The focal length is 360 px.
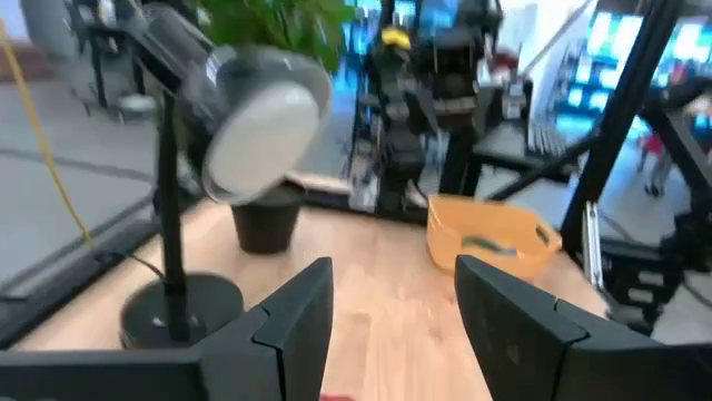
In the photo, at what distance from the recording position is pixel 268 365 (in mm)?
53

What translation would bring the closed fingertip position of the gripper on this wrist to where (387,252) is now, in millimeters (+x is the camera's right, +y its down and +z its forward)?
(39, 63, 510)

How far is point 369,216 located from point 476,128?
0.363 metres

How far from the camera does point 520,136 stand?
1.337 metres

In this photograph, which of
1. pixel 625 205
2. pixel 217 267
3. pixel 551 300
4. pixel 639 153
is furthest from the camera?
pixel 639 153

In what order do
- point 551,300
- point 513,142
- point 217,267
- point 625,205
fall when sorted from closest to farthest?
point 551,300 → point 217,267 → point 513,142 → point 625,205

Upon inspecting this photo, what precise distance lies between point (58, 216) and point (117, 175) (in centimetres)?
68.4

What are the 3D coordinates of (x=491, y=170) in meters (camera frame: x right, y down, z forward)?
(0.428, -0.108, 1.165)

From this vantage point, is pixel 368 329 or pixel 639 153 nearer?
pixel 368 329

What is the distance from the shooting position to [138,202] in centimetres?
237.8

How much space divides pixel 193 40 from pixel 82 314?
0.333 m

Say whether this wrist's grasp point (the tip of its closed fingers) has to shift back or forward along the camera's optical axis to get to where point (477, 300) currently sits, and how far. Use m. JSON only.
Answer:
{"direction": "back", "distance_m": 0.020}

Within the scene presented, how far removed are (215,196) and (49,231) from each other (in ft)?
7.535

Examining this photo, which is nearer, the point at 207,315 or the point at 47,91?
the point at 207,315

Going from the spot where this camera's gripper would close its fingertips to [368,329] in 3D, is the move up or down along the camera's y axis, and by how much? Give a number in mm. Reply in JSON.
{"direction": "down", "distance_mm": 136}

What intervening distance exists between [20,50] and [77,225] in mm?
3841

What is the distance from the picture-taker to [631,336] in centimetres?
6.0

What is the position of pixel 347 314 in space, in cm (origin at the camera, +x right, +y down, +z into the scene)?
(-1.5, 14.3, 46.6)

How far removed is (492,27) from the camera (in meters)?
0.466

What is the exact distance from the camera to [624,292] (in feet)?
2.361

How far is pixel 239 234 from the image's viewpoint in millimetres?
554

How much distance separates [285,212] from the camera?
524 mm

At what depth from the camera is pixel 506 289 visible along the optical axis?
8.0cm

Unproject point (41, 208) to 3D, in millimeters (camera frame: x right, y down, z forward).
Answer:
(-1898, 28, 2133)

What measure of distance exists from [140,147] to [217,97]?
3.617m

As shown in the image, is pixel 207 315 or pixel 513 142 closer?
pixel 207 315

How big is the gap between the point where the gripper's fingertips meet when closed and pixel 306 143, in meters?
0.196
